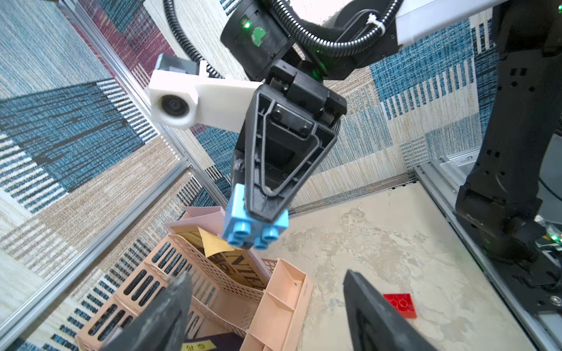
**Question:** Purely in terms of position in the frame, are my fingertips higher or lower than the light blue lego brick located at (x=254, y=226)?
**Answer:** Lower.

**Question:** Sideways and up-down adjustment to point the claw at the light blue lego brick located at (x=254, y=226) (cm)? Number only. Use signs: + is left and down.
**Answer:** 1.0, -0.9

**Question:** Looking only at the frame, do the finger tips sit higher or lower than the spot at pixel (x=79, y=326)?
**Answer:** Higher.

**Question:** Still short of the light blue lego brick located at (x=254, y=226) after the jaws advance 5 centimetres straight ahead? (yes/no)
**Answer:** No.

